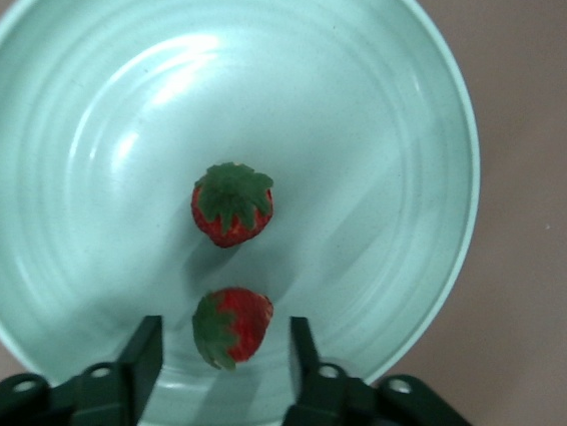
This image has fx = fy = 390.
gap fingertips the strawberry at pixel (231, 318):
0.018m.
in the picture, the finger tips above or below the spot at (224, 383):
Above.
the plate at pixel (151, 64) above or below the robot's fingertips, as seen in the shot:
Above.
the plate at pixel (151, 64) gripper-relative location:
0.028m left, then 0.112m up, then 0.005m back.
